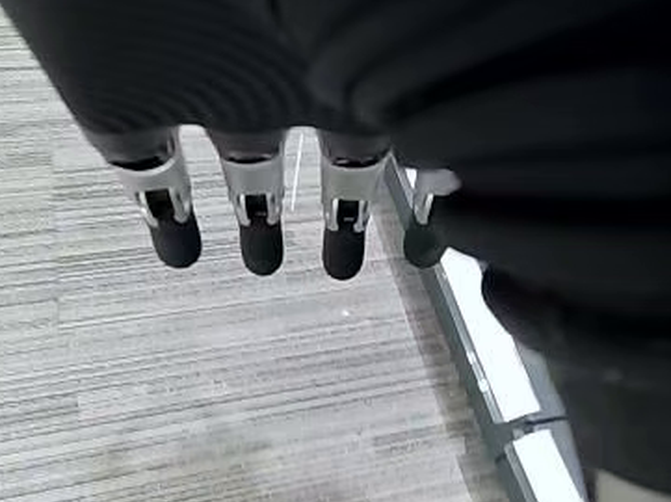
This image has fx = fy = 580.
Q: distance from camera to point column 149, row 142, in millimetres?
A: 119 millimetres
Q: Let me know the depth of point column 556, row 188. Use millimetres.
A: 58 millimetres
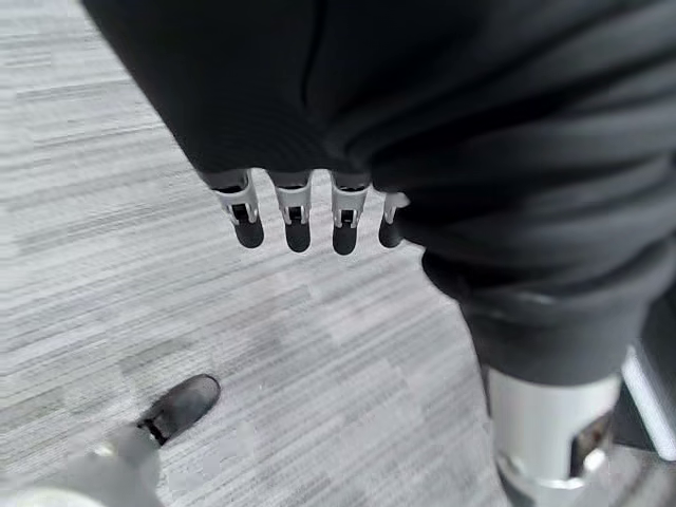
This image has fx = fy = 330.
Q: distance from camera to point column 618, row 310, in millimetres?
A: 43 millimetres
Q: Let me know the depth of point column 317, row 465. Use millimetres.
A: 623 millimetres
